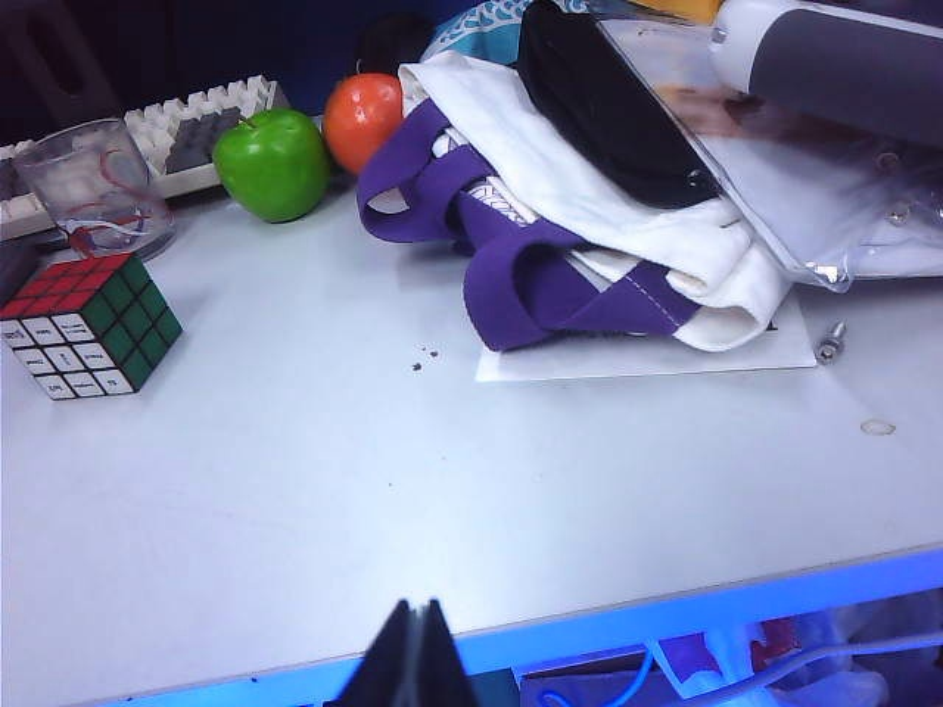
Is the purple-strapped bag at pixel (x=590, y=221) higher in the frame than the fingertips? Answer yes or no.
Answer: Yes.
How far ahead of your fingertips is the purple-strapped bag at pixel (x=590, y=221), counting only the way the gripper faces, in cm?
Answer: ~23.6 centimetres.
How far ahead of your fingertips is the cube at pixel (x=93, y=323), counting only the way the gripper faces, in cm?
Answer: ~23.3 centimetres.
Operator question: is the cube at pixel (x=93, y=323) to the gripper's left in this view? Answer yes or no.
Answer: Yes.
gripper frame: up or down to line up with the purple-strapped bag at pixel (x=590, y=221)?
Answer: Down.
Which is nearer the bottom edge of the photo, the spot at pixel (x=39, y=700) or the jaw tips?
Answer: The spot at pixel (x=39, y=700).
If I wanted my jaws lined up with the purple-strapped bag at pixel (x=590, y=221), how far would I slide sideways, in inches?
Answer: 2.2 inches right.
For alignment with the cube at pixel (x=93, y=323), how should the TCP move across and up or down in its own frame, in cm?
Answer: 19.3 centimetres left, then 8.5 centimetres down.
